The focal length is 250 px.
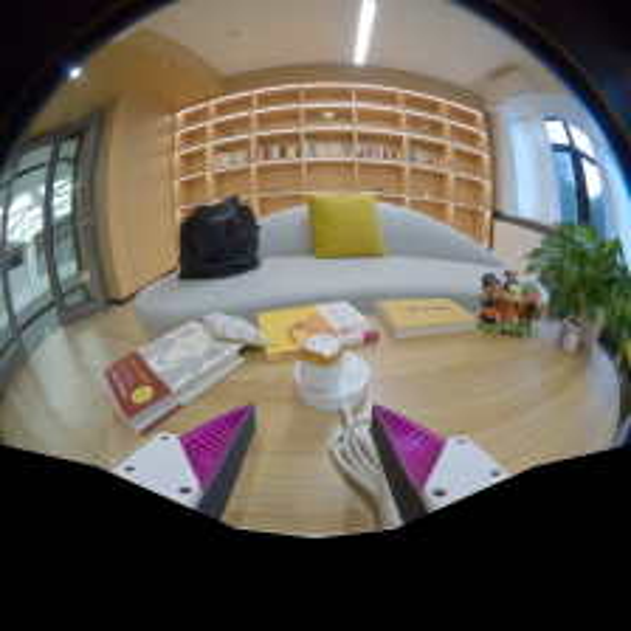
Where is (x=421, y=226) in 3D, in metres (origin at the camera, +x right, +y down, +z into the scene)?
(0.630, -0.526, 1.318)

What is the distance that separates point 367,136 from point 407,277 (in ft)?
7.322

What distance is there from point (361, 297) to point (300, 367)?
602 mm

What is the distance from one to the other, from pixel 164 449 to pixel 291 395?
246mm

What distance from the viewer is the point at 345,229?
4.014ft

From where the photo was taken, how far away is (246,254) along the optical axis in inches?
40.07

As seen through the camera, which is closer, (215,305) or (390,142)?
(215,305)

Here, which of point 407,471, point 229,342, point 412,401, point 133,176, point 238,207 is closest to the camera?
point 407,471

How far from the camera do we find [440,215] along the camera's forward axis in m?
2.533

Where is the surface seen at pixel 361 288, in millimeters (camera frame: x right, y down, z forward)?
(161, -90, 850)

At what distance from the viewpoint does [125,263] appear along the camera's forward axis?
1.752 m

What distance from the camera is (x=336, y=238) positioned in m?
1.223

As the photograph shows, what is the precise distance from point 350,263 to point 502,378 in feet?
2.992

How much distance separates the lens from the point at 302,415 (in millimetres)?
285

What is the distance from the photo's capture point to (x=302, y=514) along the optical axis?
0.548ft

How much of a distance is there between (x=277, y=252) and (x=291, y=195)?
1582 millimetres

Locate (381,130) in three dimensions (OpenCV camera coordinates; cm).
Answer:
(70.6, -197.0, 202.1)

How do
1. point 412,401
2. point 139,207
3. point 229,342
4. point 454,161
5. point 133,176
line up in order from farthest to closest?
point 454,161
point 139,207
point 133,176
point 229,342
point 412,401

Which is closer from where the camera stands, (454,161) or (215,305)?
(215,305)

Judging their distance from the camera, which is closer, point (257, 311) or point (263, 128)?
point (257, 311)

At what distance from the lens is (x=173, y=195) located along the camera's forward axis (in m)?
2.318

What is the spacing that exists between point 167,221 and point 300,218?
6.593ft

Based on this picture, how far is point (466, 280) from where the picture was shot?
937 millimetres
